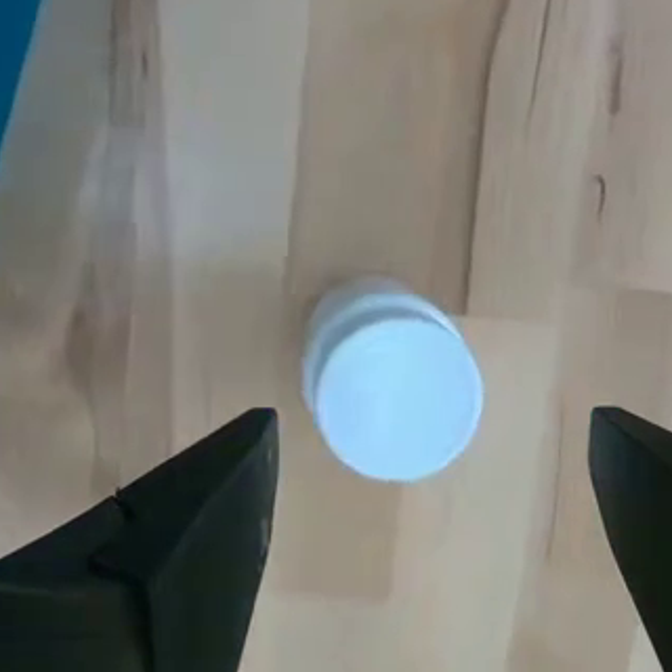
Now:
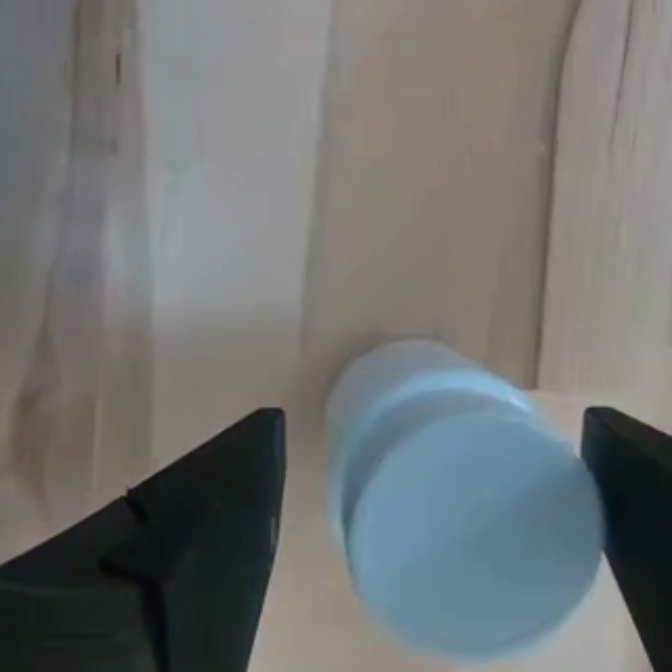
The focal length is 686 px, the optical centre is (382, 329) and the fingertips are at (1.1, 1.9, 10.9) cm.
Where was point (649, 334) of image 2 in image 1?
[556, 276]
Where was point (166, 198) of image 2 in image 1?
[182, 162]
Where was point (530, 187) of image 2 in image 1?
[463, 160]
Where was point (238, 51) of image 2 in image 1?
[237, 50]
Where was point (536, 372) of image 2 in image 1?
[465, 303]
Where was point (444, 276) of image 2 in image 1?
[395, 227]
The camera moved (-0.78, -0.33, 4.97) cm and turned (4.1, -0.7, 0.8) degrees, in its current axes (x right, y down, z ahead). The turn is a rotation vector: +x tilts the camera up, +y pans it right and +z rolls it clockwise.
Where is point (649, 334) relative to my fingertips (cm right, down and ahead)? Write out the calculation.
Same point in image 1: (556, 276)
Lens distortion: small
With the camera's turn undone = (556, 276) rotated by (-4.1, 0.7, -0.8) degrees = (564, 323)
Disparity in x = 564 - 649 = -85 px
Pixels from centre = 564 - 382 = 182 px
Depth = (focal length * move right - pixels from centre * move ahead) / disparity = (686 * (-0.78) - 182 * 4.97) / (-85) = (-535.08 - 904.54) / (-85) = -1439.62 / (-85) = 16.9 cm
Right of the camera = (x - centre x) * depth / focal length = (649 - 382) * 16.9 / 686 = 6.6 cm
Down from the camera = (y - centre y) * depth / focal length = (334 - 329) * 16.9 / 686 = 0.1 cm
From the fingertips = (right, down, depth) - fingertips = (6.6, 0.1, 16.9) - (1.1, 1.9, 10.9) = (5.5, -1.8, 6.0) cm
Is that point where the fingertips would close? no
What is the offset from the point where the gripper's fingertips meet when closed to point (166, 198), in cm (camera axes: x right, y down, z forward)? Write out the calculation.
Same point in image 1: (182, 162)
Lens distortion: small
With the camera's turn undone = (182, 162) rotated by (-4.1, 0.7, -0.8) degrees = (192, 216)
Disparity in x = 192 - 166 = 26 px
Pixels from centre = 192 - 382 = -190 px
Depth = (focal length * move right - pixels from centre * move ahead) / disparity = (686 * (-0.78) - (-190) * 4.97) / 26 = (-535.08 - (-944.3)) / 26 = 409.22 / 26 = 15.7 cm
Right of the camera = (x - centre x) * depth / focal length = (166 - 382) * 15.7 / 686 = -4.9 cm
Down from the camera = (y - centre y) * depth / focal length = (198 - 329) * 15.7 / 686 = -3.0 cm
From the fingertips = (right, down, depth) - fingertips = (-4.9, -3.0, 15.7) - (1.1, 1.9, 10.9) = (-6.0, -4.9, 4.8) cm
Is that point where the fingertips would close? no
